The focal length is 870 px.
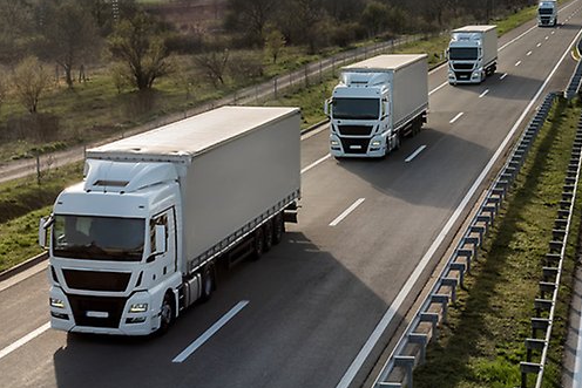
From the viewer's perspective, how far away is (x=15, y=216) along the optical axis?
2887 centimetres

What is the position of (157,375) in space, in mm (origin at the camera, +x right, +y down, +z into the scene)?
(-2240, 3082, 15090)

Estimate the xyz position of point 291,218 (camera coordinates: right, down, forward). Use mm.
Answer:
(30, 648, 23078)

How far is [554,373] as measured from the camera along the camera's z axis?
46.7 ft

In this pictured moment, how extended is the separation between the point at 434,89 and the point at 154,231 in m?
37.2

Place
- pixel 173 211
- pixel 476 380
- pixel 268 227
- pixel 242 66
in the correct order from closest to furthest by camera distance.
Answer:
pixel 476 380 < pixel 173 211 < pixel 268 227 < pixel 242 66

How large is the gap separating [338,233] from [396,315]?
611cm

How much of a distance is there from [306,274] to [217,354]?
459cm

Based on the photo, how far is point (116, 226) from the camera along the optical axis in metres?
15.9

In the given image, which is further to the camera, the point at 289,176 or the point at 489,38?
the point at 489,38

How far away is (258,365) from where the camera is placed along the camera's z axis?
1533cm

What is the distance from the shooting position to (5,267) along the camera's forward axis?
21.3m

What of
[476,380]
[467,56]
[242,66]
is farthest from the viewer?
[242,66]

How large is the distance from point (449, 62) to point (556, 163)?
22059 mm

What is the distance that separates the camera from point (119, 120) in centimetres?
4955

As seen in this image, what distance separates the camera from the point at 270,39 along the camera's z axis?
73909 mm

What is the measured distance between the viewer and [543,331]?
15.8 m

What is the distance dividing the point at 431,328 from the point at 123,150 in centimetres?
696

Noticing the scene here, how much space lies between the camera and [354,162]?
32.2 m

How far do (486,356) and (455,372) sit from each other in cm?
84

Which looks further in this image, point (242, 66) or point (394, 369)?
point (242, 66)

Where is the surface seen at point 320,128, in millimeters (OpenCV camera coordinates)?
(1377, -2995, 39569)

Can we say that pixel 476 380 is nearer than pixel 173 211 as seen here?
Yes
